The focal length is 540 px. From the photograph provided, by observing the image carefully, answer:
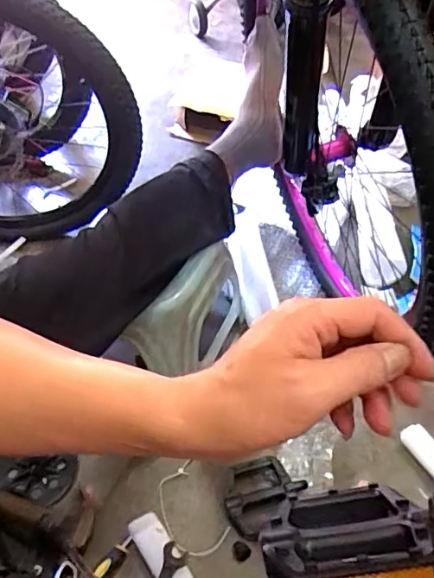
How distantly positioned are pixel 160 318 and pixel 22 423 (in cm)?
42.6

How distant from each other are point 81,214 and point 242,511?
0.625 metres

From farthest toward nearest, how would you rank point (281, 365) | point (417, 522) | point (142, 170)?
point (142, 170), point (417, 522), point (281, 365)

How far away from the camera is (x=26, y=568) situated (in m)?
0.716

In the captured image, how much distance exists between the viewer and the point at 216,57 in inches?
62.87

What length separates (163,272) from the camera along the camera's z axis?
69.3cm

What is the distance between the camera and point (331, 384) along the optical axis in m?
0.282

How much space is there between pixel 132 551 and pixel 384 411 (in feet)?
1.803

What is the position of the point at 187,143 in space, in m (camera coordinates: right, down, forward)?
(-0.078, -0.374, 1.371)

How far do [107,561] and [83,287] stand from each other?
0.368m

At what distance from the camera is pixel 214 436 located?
29.4cm

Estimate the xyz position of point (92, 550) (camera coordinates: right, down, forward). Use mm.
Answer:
(-167, 347, 717)

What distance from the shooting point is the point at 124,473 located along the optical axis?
2.716 ft

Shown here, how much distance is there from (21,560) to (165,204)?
524 millimetres

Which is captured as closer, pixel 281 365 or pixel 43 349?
pixel 281 365

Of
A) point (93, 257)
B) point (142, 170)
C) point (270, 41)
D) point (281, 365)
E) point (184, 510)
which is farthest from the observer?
point (142, 170)

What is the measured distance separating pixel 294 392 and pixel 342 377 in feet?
0.098

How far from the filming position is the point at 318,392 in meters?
0.277

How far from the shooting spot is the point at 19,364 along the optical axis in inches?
13.01

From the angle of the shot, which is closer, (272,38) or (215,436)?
(215,436)

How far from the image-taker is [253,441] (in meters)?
0.288

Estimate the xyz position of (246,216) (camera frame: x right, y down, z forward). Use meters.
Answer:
(0.061, -0.151, 1.116)

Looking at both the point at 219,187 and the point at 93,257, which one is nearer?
the point at 93,257
